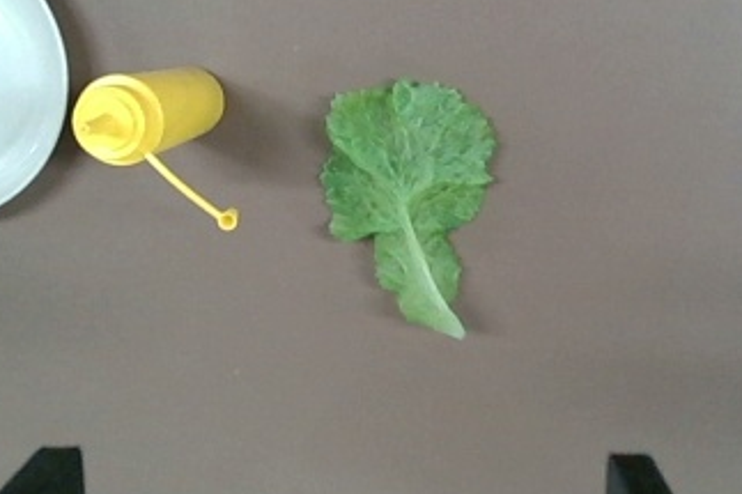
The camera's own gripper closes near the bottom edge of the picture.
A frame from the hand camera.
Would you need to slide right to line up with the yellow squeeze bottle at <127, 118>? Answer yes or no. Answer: no
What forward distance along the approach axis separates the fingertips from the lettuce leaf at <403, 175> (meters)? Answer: ~0.425 m
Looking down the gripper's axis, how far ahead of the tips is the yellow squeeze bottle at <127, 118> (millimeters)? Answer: ~308 mm
